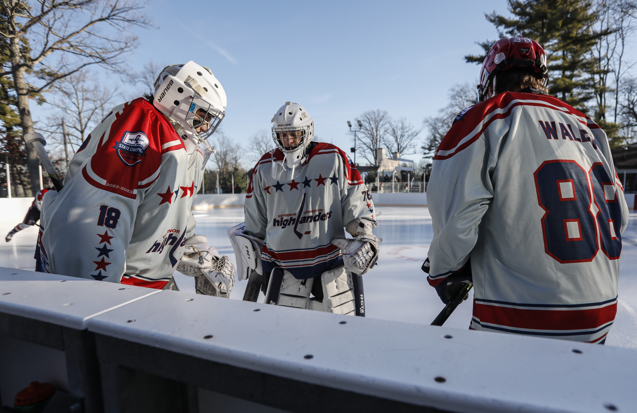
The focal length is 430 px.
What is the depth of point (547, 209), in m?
1.121
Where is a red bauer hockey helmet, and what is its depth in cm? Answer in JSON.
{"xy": [511, 60], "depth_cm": 133.4}
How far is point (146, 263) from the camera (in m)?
1.384
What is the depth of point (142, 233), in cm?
137.9
